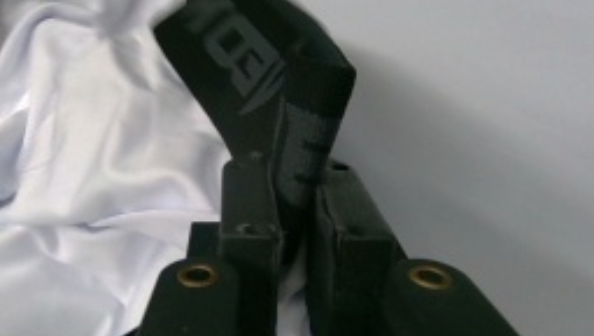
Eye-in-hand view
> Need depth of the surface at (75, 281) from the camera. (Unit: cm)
17.7 centimetres
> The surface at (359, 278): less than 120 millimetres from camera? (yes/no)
yes
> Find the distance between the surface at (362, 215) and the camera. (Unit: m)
0.082 metres
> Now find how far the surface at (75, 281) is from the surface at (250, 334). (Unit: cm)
12.7 centimetres
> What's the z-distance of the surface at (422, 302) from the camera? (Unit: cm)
6.8 centimetres
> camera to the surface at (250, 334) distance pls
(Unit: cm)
7.5 centimetres
